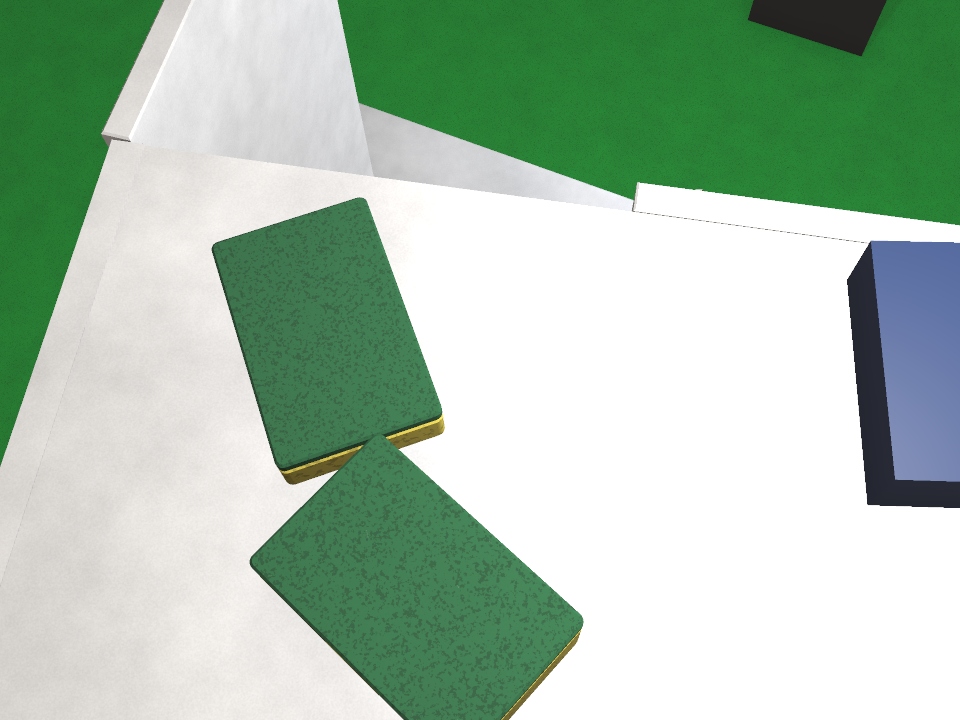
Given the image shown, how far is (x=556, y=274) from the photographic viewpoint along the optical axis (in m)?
0.470

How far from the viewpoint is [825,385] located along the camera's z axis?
449 mm

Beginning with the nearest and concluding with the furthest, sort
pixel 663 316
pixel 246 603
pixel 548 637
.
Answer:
pixel 548 637 → pixel 246 603 → pixel 663 316

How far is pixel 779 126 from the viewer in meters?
2.140

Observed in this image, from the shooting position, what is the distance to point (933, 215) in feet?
6.761

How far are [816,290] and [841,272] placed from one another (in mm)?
14

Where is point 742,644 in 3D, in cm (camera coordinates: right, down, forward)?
(9.4, 10.2, 41.2)

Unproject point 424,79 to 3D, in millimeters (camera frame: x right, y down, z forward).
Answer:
(-106, -535, 2199)

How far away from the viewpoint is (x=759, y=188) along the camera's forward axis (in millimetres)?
2090

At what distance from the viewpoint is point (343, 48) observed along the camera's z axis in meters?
0.765

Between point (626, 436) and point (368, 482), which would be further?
point (626, 436)

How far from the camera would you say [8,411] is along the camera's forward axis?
1.960 metres

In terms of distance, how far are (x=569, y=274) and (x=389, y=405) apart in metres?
0.098

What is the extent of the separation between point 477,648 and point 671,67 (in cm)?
196.6

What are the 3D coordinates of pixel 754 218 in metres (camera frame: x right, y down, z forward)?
(0.114, -0.059, 0.478)

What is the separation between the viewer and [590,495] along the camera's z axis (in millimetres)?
435

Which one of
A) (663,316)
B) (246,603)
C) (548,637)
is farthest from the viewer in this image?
(663,316)

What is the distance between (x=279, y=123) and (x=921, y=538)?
1.414ft

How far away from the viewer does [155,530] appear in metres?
0.433

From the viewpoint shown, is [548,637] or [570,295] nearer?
[548,637]

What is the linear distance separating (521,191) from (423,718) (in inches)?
31.34

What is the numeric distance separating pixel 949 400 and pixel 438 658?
0.202 metres
